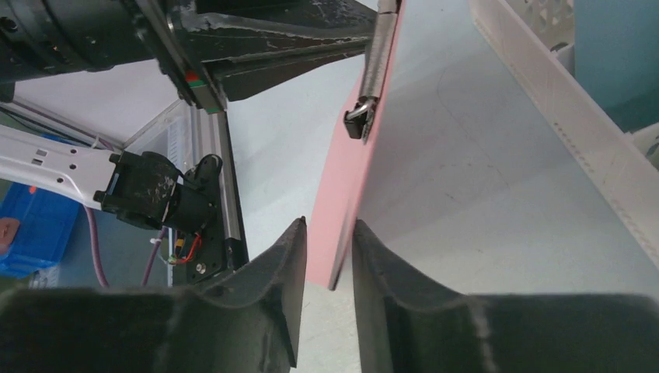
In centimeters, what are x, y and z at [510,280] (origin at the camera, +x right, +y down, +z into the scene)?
(15.1, 8.0, 28.2)

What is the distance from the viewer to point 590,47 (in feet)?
0.743

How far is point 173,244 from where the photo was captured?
52.6 centimetres

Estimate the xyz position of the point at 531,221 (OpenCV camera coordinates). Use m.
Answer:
(0.174, 0.031, 0.290)

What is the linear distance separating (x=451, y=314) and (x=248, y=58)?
13.3 centimetres

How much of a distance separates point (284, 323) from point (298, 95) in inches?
18.25

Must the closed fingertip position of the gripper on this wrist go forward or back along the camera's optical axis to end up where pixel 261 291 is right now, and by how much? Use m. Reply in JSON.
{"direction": "back", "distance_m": 0.077}

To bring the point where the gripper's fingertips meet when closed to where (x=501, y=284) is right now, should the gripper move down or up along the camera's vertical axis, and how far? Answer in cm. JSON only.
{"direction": "down", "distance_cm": 6.6}

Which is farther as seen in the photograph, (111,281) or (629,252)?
(111,281)

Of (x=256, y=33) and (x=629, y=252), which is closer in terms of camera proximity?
(x=256, y=33)

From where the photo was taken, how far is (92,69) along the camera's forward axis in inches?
6.25

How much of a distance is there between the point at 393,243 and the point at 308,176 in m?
0.152

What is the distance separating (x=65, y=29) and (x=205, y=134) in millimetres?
469

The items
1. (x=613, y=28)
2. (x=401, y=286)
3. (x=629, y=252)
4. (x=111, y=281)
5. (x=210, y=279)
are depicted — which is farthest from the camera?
(x=111, y=281)

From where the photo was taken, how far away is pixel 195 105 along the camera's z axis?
16.1 cm

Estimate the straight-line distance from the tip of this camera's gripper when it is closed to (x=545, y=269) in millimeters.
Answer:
221

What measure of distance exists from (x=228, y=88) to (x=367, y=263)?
11.0 cm

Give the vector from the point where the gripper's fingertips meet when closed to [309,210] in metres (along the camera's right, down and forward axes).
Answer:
(-0.026, 0.012, 0.266)

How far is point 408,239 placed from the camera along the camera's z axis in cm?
34.0

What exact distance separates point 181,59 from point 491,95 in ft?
1.042

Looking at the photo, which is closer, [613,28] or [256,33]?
[256,33]

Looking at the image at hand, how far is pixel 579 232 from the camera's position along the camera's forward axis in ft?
0.887

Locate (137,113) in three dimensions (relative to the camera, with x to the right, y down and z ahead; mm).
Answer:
(-408, -153, 697)

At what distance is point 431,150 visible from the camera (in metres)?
0.364

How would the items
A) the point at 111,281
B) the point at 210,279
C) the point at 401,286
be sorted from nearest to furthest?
the point at 401,286
the point at 210,279
the point at 111,281

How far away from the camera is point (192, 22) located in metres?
0.121

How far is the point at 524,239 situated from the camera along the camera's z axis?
0.945ft
